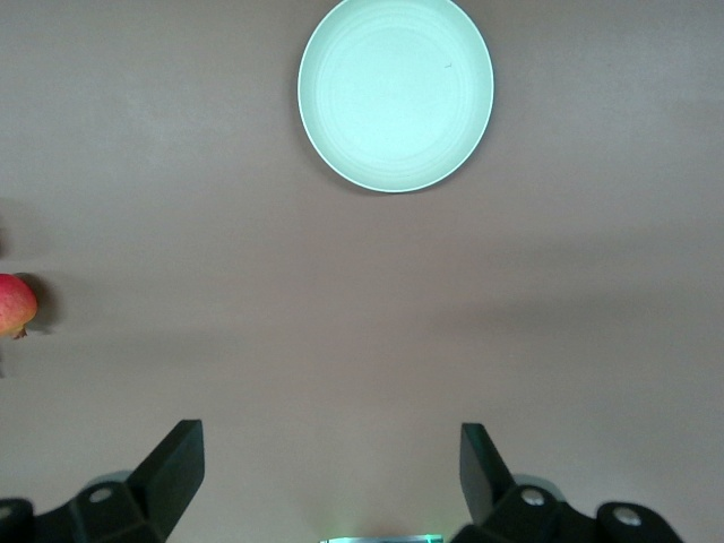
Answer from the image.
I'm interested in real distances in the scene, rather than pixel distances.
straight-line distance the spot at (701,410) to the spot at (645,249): 25.7 centimeters
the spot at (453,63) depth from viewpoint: 50.9 centimeters
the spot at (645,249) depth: 55.8 centimeters
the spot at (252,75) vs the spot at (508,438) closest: the spot at (252,75)
